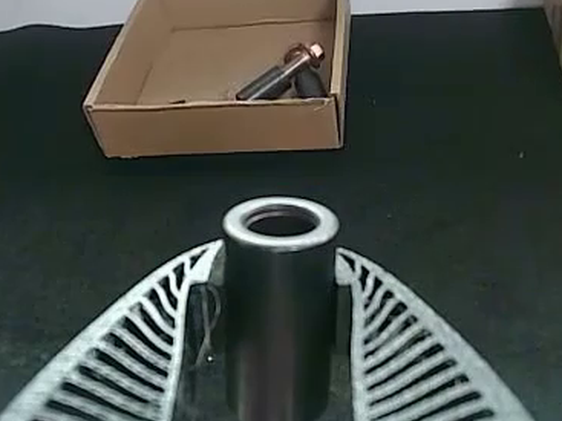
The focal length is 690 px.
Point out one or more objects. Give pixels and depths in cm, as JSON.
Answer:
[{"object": "sleeve", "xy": [279, 326], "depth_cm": 12.2}, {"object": "cardboard box", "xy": [213, 118], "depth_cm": 42.6}]

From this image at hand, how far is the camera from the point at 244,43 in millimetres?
521

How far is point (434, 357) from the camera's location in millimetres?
101

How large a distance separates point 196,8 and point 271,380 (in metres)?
0.457

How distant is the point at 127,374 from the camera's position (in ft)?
0.326

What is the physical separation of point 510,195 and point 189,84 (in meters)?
0.234

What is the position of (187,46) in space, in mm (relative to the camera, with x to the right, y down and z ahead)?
(-73, -127, 533)

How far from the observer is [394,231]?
1.268 ft

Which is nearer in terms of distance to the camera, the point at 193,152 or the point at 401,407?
the point at 401,407

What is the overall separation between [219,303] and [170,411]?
32mm

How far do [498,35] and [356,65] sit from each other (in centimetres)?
10.9

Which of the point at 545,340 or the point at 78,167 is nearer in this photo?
the point at 545,340

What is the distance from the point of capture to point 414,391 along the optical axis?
96mm

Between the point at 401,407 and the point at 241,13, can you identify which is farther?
the point at 241,13

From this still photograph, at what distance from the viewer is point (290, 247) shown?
0.116 m

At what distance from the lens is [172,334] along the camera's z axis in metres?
0.107

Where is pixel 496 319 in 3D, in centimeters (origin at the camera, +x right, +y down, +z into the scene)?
(10.3, 5.1, 33.5)

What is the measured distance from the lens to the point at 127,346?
105 mm
